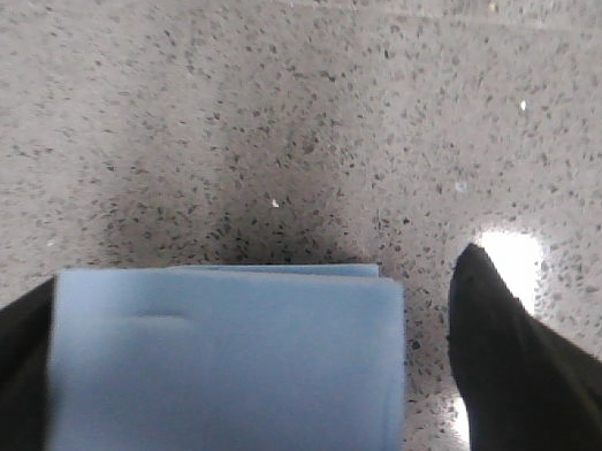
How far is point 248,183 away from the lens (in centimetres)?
21.6

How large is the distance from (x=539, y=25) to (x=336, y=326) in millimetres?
167

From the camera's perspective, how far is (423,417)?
201mm

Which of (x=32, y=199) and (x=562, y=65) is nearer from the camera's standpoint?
(x=562, y=65)

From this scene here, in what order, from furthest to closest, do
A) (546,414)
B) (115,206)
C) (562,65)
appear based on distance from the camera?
(115,206) → (562,65) → (546,414)

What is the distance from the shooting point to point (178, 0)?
0.739ft

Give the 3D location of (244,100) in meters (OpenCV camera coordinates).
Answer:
(-0.022, -0.049, 0.218)

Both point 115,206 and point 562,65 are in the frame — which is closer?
point 562,65

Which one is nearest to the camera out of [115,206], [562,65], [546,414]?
[546,414]

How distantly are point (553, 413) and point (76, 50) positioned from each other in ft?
0.724

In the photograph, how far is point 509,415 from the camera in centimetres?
9.0

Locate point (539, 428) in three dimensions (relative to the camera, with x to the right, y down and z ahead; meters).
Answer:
(0.033, 0.028, 0.082)

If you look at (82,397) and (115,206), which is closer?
(82,397)

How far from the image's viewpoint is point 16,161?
230 mm

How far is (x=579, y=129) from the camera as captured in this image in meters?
0.200

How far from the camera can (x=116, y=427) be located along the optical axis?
8.5 centimetres

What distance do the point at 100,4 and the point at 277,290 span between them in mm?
192

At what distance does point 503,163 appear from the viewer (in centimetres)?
20.3

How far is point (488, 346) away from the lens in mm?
97

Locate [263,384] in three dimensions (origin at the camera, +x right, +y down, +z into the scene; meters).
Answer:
(-0.006, 0.024, 0.088)

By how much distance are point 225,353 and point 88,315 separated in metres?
0.022

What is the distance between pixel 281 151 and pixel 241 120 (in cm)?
2.1

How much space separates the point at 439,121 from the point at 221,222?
0.090 m
